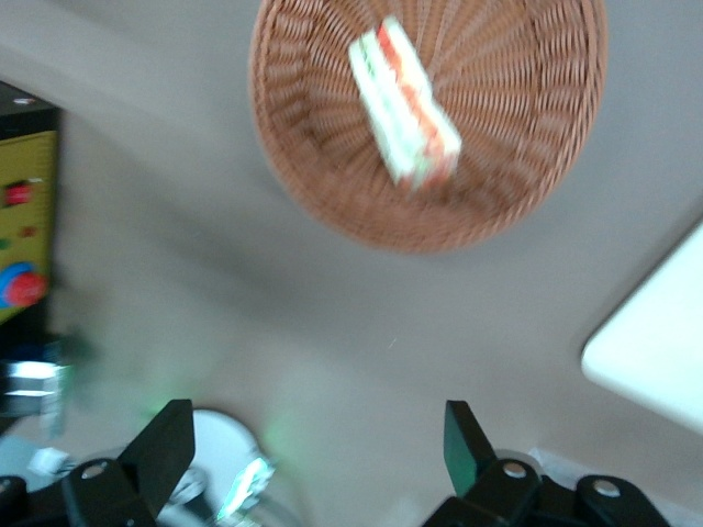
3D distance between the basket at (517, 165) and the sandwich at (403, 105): 151 mm
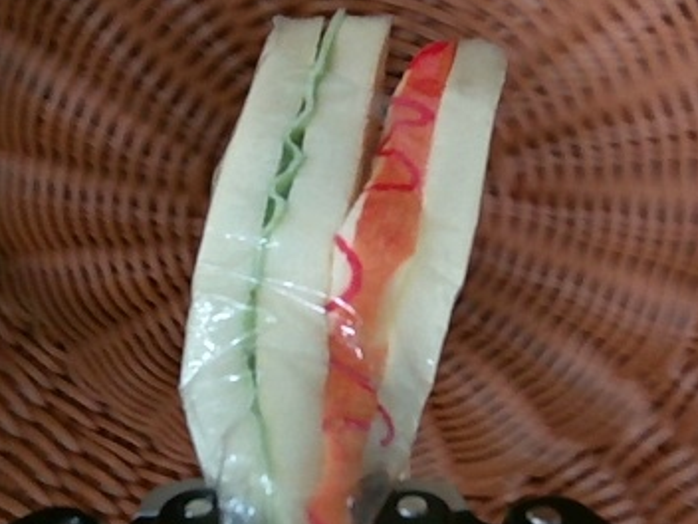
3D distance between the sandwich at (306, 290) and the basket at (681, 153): 118 mm
